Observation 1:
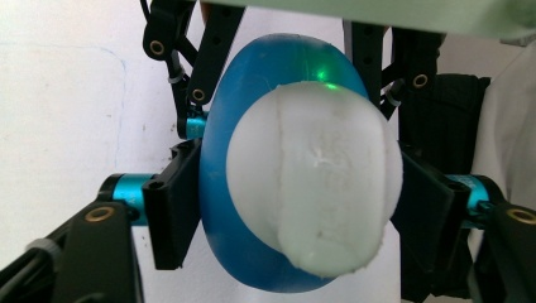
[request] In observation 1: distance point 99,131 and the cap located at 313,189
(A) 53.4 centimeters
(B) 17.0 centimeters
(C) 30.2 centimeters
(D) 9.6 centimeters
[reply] (C) 30.2 centimeters
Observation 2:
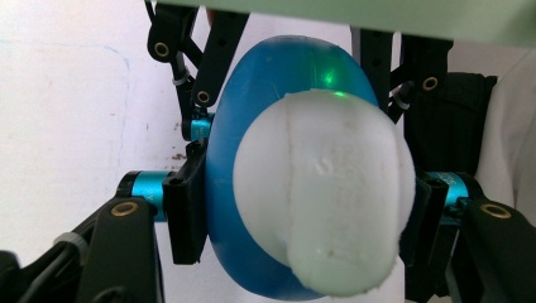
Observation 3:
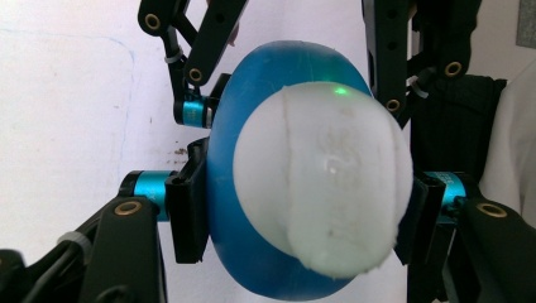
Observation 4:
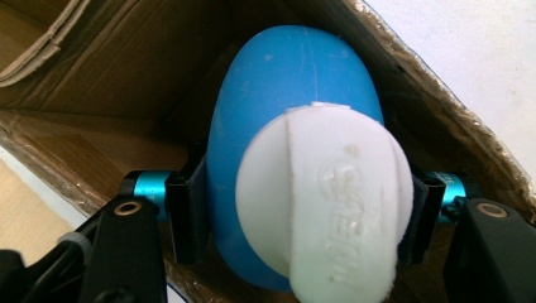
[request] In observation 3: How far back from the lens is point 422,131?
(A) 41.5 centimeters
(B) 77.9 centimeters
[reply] (A) 41.5 centimeters
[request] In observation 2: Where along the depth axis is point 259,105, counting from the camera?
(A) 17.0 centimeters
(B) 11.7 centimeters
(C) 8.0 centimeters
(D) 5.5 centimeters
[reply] (C) 8.0 centimeters
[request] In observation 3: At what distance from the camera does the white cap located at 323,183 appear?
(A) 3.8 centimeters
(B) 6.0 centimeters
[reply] (B) 6.0 centimeters
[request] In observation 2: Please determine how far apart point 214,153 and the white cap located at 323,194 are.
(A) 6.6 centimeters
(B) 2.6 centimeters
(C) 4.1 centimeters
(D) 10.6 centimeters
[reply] (C) 4.1 centimeters
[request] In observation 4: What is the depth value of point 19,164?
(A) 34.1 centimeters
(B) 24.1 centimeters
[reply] (B) 24.1 centimeters
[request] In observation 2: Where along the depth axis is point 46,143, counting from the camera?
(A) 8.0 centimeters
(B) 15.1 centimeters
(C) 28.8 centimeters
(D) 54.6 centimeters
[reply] (C) 28.8 centimeters
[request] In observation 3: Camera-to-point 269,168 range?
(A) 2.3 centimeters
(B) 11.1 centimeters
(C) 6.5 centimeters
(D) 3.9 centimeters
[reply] (C) 6.5 centimeters
